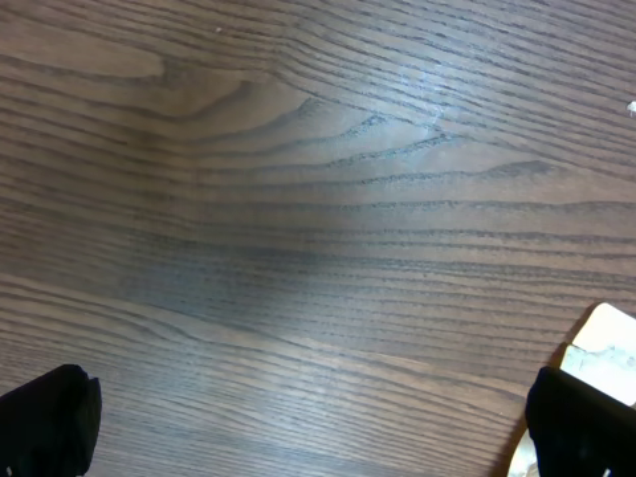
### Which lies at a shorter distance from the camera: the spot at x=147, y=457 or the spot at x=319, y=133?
the spot at x=319, y=133

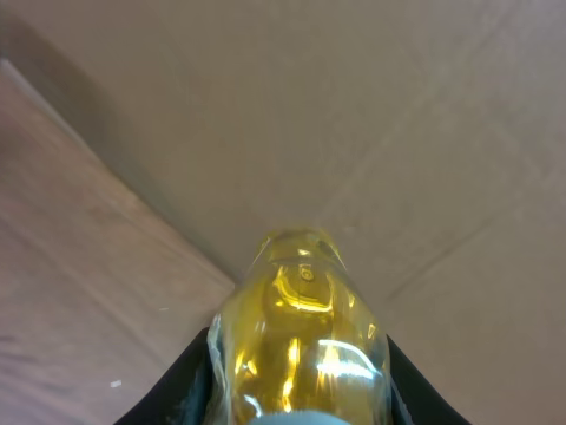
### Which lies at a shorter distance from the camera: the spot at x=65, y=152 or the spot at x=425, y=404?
the spot at x=425, y=404

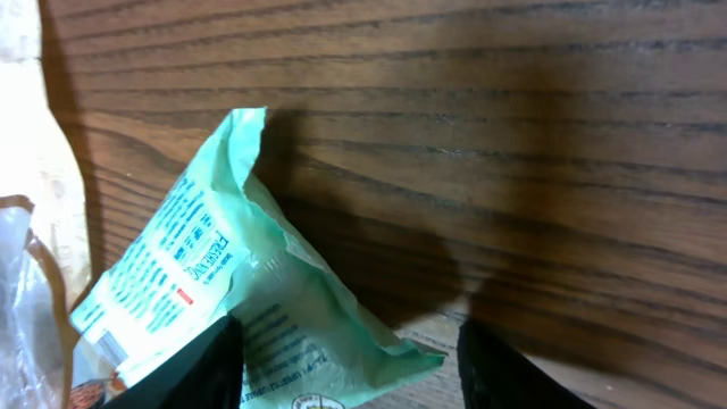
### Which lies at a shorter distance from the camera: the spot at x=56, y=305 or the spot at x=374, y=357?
the spot at x=374, y=357

